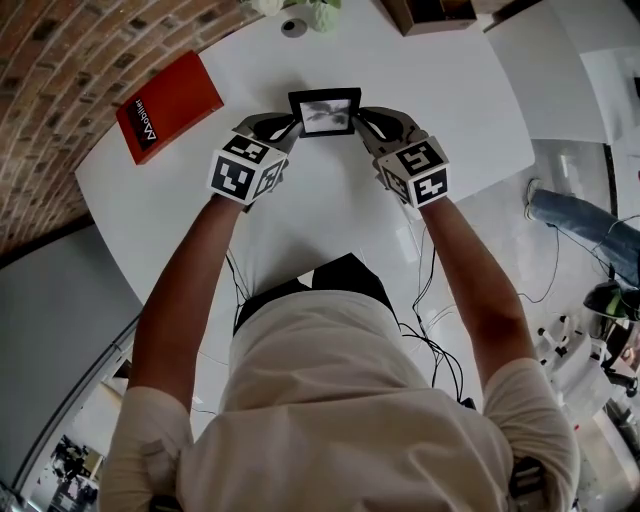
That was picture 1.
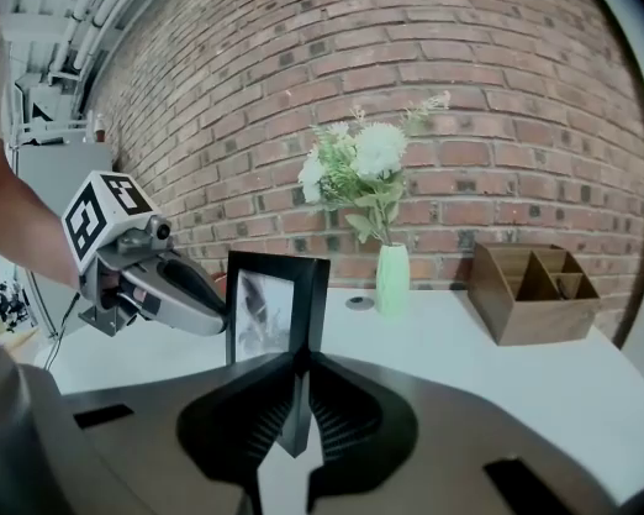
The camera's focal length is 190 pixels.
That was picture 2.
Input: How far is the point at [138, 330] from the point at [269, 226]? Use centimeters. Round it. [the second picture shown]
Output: Around 42 cm.
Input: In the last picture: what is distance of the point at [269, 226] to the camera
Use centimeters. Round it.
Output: 47 cm or so.
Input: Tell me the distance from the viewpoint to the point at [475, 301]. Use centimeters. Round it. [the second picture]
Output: About 30 cm.
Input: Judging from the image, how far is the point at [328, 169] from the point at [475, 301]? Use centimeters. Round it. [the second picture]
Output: Straight line: 35 cm.
